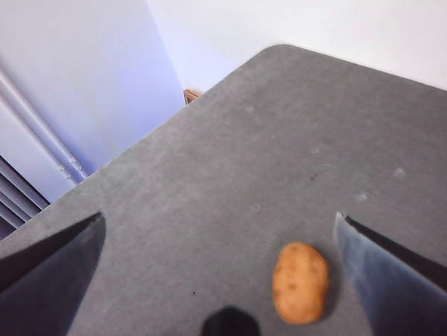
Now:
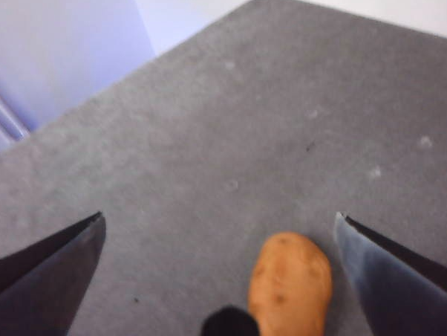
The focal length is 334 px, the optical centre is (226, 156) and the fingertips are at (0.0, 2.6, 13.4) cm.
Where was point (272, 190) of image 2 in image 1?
[286, 211]
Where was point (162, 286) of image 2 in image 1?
[211, 283]
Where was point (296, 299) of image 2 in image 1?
[303, 286]
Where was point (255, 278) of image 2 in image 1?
[275, 273]
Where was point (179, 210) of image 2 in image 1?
[218, 227]
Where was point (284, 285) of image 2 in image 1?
[295, 278]
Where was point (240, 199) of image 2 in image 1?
[262, 218]
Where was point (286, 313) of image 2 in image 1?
[297, 296]
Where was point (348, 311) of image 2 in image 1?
[341, 297]
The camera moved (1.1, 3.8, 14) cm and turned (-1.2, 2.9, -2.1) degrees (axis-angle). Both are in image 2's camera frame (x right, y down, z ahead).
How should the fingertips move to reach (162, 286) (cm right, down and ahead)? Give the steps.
Match in image 1: (211, 283)
Lens distortion: small
With the camera's turn undone = (211, 283) rotated by (1.2, -2.9, 2.1) degrees = (190, 275)
Parallax in x = 190 - 162 = 28 px
Pixels from centre = 190 - 226 = -36 px
Depth = (focal length * move right - pixels from centre * move ahead) / parallax = (334 * 1.1 - (-36) * 14) / 28 = (367.4 - (-504)) / 28 = 871.4 / 28 = 31.1 cm
Right of the camera = (x - centre x) * depth / focal length = (162 - 226) * 31.1 / 334 = -6.0 cm
Down from the camera = (y - centre y) * depth / focal length = (286 - 156) * 31.1 / 334 = 12.1 cm
From the fingertips = (right, down, depth) - fingertips = (-6.0, 12.1, 31.1) - (0.0, 2.6, 13.4) = (-6.0, 9.5, 17.7) cm
Would the fingertips close on that exact spot? no
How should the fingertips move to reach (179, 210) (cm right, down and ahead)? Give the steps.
Match in image 1: (218, 227)
Lens distortion: small
With the camera's turn undone = (218, 227) rotated by (1.2, -2.9, 2.1) degrees = (199, 219)
Parallax in x = 199 - 179 = 20 px
Pixels from centre = 199 - 226 = -27 px
Depth = (focal length * move right - pixels from centre * move ahead) / parallax = (334 * 1.1 - (-27) * 14) / 20 = (367.4 - (-378)) / 20 = 745.4 / 20 = 37.3 cm
Right of the camera = (x - centre x) * depth / focal length = (179 - 226) * 37.3 / 334 = -5.2 cm
Down from the camera = (y - centre y) * depth / focal length = (210 - 156) * 37.3 / 334 = 6.0 cm
From the fingertips = (right, down, depth) - fingertips = (-5.2, 6.0, 37.3) - (0.0, 2.6, 13.4) = (-5.2, 3.4, 23.9) cm
Would the fingertips close on that exact spot? no
